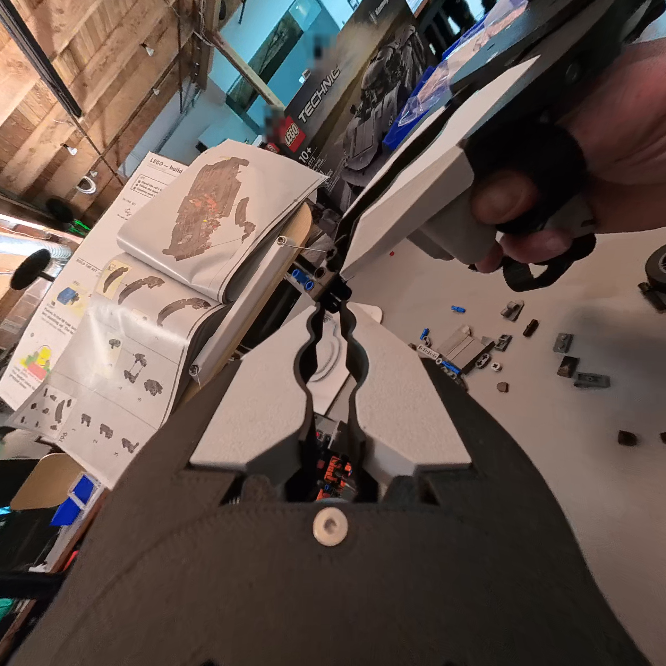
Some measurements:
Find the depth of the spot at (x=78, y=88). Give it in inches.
approximately 155.7 inches

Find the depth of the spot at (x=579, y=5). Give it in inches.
approximately 3.8 inches

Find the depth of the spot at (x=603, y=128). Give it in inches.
approximately 4.2 inches

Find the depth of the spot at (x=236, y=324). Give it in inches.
approximately 13.6 inches

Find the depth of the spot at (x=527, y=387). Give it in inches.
approximately 9.0 inches

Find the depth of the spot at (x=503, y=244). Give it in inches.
approximately 6.6 inches

